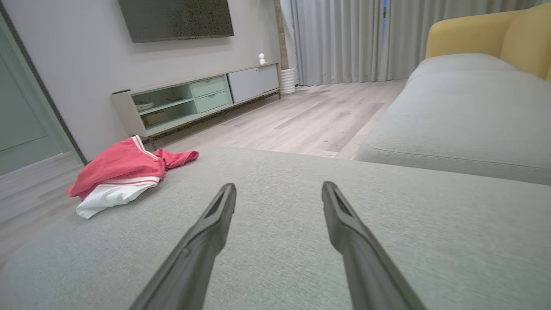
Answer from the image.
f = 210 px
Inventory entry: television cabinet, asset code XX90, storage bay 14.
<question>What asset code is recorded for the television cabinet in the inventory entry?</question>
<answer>The recorded asset code is XX90.</answer>
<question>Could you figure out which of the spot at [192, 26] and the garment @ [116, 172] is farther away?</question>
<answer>the spot at [192, 26]</answer>
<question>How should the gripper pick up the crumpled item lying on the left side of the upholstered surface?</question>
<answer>Pinch a raised fold gently</answer>
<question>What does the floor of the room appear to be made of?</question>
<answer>Wood or wood-look planks</answer>
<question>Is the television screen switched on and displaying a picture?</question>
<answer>No, the screen is dark.</answer>
